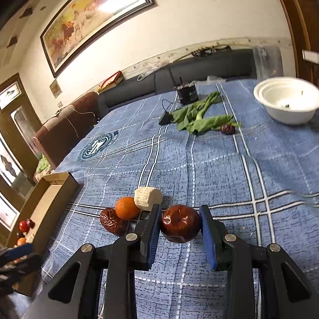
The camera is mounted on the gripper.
**I want to know how far the small dark date at (227,129) is from the camera.**
approx. 24.4 cm

**Grasp planning: width of the pale chunk at (148,198)?**
approx. 3.6 cm

**Compare the depth of the dark red wrinkled fruit at (180,223) and the white bowl at (289,103). Which is farther?**
the white bowl

**Say the depth of the wrinkled red date at (112,222).**
approx. 16.4 cm

